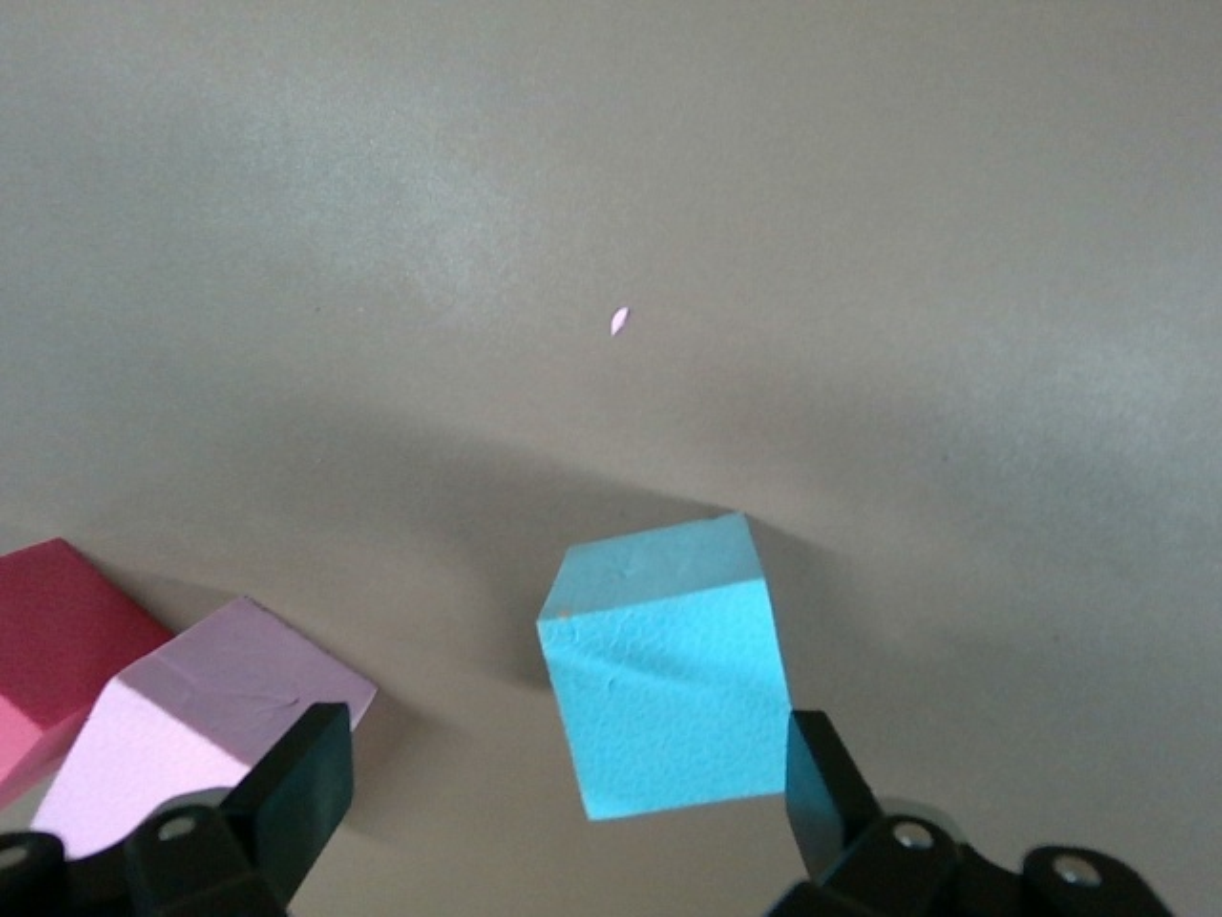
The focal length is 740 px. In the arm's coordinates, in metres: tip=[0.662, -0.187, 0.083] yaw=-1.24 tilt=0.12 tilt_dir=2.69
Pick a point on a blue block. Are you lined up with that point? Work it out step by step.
Blue block: at (655, 621)
Spot straight below the gripper: (585, 691)
Error right in the image ≈ 0.018 m
Error up in the image ≈ 0.019 m
Image right, in the arm's axes = (cos(yaw), sin(yaw)) = (cos(-1.24), sin(-1.24)) = (0.325, -0.946)
Image up, in the arm's axes = (-sin(yaw), cos(yaw)) = (0.946, 0.325)
Move = error right · image right + error up · image up = 0.018 · (0.325, -0.946) + 0.019 · (0.946, 0.325) = (0.024, -0.011) m
Target = tip + move = (0.662, -0.187) + (0.024, -0.011) = (0.686, -0.198) m
Length of the move = √(0.024² + (-0.011)²) = 0.026 m
Lined up (within 0.02 m)? 0.026 ≥ 0.02, so no
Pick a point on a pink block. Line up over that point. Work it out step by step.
Pink block: at (184, 721)
Spot straight below the gripper: (585, 691)
Error right in the image ≈ -0.114 m
Error up in the image ≈ -0.015 m
Image right, in the arm's axes = (cos(yaw), sin(yaw)) = (cos(-1.24), sin(-1.24)) = (0.325, -0.946)
Image up, in the arm's axes = (-sin(yaw), cos(yaw)) = (0.946, 0.325)
Move = error right · image right + error up · image up = -0.114 · (0.325, -0.946) + (-0.015) · (0.946, 0.325) = (-0.051, 0.103) m
Target = tip + move = (0.662, -0.187) + (-0.051, 0.103) = (0.611, -0.084) m
Length of the move = √((-0.051)² + 0.103²) = 0.115 m
Already lined up (within 0.02 m)? 0.115 ≥ 0.02, so no
